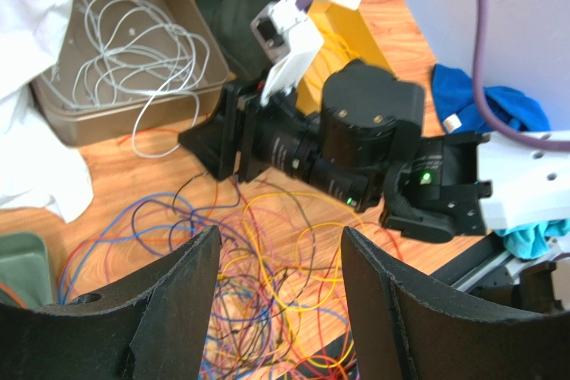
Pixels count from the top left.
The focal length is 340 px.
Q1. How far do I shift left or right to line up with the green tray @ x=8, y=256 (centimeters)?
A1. Close to 22.9 cm left.

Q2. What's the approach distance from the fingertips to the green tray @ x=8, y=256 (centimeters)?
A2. 5.8 cm from the fingertips.

